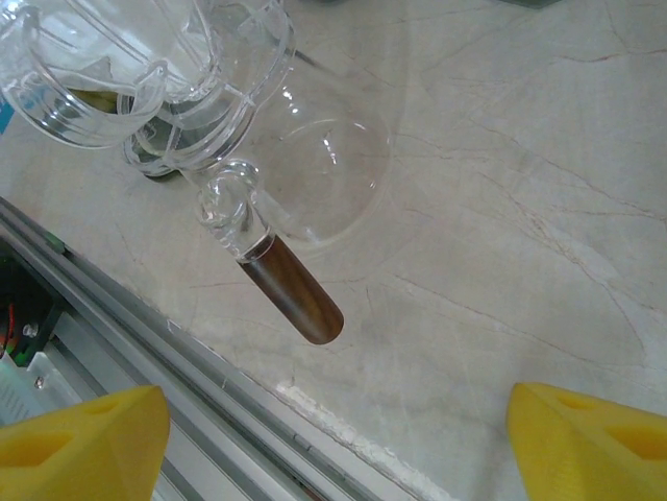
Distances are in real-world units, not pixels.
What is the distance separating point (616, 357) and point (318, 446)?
0.489 ft

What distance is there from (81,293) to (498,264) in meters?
0.348

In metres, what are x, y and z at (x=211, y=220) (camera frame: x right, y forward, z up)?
(-0.042, 0.147, 0.011)

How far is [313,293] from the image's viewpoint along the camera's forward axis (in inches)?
7.16

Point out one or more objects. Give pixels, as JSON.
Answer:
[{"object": "clear glass vessel", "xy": [324, 157]}]

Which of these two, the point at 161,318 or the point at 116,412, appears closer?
the point at 116,412

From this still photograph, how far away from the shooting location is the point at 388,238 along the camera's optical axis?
9.23 inches

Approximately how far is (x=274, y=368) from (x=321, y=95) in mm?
188

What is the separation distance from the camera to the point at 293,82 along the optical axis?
306 millimetres

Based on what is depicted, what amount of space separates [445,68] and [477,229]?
0.106 metres

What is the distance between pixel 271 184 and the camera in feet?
0.946

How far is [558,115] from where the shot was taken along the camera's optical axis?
20.7 cm

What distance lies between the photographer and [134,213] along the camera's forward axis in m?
0.356

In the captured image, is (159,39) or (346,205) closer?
(159,39)

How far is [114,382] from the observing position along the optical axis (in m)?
0.311

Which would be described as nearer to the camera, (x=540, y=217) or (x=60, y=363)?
(x=540, y=217)

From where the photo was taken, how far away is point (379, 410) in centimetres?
21.0

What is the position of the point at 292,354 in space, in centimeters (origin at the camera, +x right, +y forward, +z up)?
(-2.2, 24.3, -6.1)
